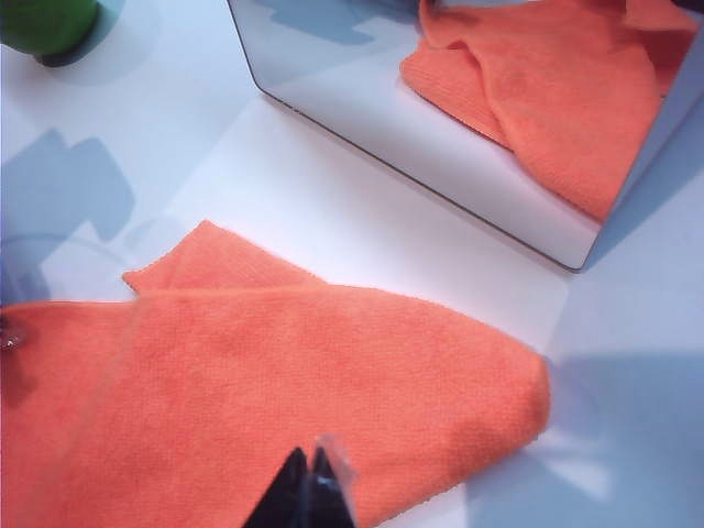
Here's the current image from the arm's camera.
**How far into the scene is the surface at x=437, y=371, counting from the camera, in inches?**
About 7.3in.

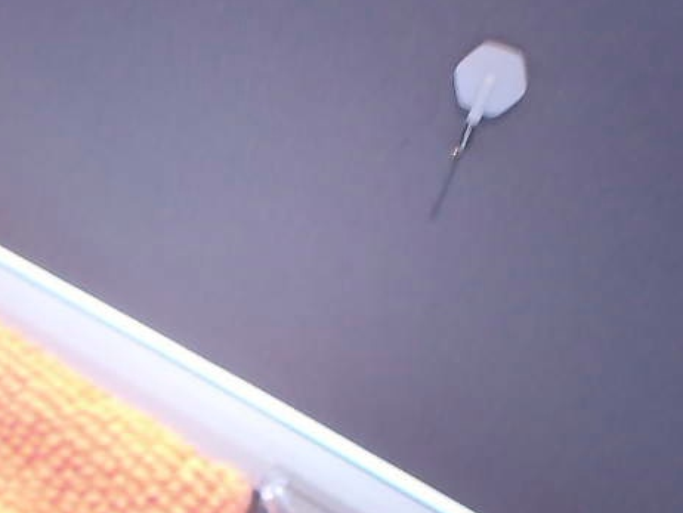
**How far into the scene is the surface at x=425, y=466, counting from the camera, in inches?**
About 16.0in.

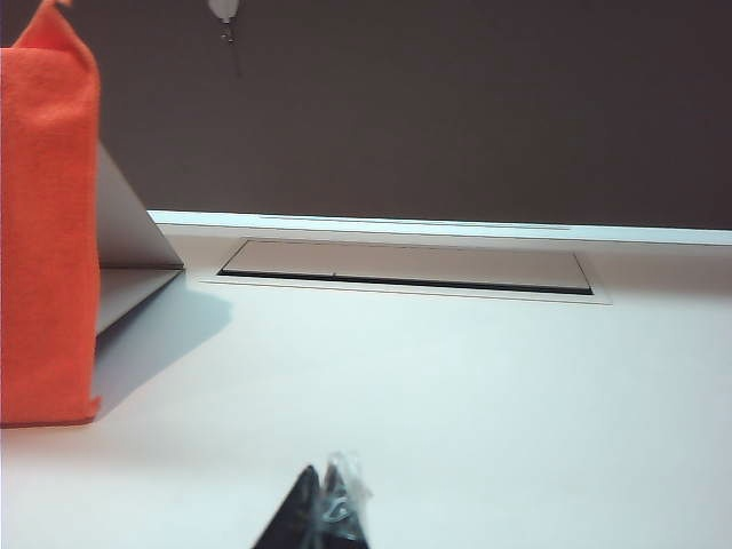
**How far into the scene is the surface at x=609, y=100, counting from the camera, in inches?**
About 20.9in.

